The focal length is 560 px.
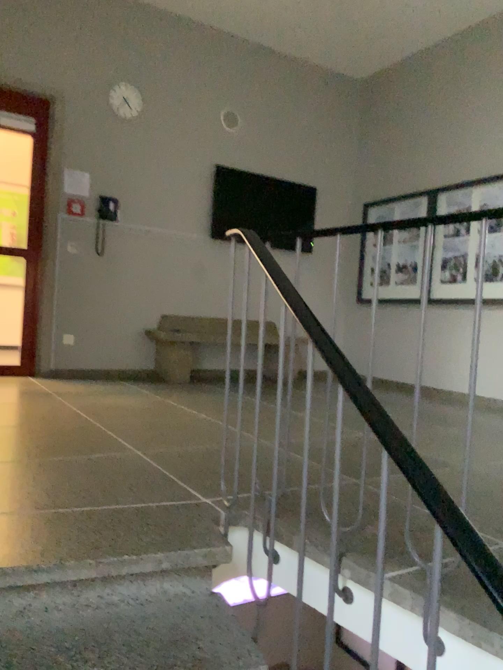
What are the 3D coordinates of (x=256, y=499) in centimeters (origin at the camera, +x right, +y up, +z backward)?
(2, -59, -191)

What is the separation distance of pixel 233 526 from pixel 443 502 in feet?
3.58

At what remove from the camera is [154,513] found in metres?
1.75

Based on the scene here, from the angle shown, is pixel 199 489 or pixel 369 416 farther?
pixel 199 489

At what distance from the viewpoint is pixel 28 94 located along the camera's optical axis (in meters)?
4.75

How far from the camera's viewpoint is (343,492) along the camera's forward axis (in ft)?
6.82

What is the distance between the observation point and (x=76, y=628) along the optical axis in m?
1.38

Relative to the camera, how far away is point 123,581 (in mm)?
1517

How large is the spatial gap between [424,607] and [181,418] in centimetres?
257

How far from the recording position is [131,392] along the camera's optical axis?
4164 millimetres

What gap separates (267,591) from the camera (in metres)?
1.52

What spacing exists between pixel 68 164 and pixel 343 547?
4.24m

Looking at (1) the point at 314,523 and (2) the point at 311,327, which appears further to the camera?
(1) the point at 314,523

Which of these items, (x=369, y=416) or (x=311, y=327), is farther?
(x=311, y=327)

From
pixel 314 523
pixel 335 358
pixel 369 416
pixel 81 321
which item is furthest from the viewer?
pixel 81 321

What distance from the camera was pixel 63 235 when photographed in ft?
16.0

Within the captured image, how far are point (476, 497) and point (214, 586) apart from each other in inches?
37.2

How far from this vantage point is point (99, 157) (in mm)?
4988

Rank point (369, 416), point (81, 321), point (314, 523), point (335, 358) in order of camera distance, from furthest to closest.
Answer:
1. point (81, 321)
2. point (314, 523)
3. point (335, 358)
4. point (369, 416)

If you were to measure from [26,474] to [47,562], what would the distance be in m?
0.71

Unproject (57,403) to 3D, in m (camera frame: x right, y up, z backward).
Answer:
(-1.21, -0.47, -3.48)

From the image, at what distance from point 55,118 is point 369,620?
469 centimetres

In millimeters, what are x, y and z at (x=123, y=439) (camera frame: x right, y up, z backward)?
(-615, -542, -2682)
